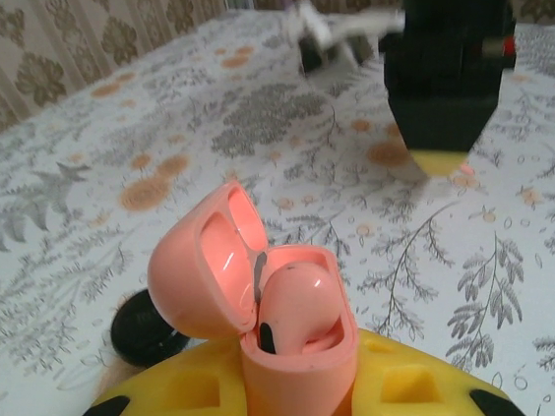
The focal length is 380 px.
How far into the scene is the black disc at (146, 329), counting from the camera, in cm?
I'd say 21.7 centimeters.
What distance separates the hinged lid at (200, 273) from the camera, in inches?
That's 2.2 inches.
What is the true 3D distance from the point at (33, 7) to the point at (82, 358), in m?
approx 0.491 meters
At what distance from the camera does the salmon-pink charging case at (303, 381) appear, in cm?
Somewhere near 5.9 centimeters.
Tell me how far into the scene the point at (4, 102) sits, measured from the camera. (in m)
It's 0.508 meters away.
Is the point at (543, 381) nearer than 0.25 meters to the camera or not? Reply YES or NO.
YES
